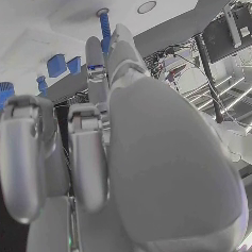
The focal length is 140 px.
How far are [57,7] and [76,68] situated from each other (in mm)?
114

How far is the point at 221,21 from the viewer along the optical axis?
94.2 centimetres

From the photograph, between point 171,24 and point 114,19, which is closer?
point 114,19

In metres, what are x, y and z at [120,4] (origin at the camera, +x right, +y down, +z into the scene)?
(-0.008, -0.086, 0.109)

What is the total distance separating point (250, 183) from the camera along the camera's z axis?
102.61 inches

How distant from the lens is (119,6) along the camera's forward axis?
4.40 inches

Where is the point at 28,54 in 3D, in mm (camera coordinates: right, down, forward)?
(-103, -52, 122)

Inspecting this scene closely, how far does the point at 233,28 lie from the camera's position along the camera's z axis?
2.817 feet

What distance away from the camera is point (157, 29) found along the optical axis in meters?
0.257

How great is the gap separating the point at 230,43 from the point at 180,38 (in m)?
0.920

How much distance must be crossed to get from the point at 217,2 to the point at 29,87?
0.391 metres

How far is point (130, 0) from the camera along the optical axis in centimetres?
10.8

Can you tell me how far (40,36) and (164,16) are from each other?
0.555 ft

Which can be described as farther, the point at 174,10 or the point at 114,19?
the point at 174,10

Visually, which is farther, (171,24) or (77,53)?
(171,24)

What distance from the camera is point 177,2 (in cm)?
14.7

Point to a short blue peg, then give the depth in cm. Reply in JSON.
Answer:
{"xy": [103, 27], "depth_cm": 10.8}

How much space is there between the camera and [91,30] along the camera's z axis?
0.136 meters
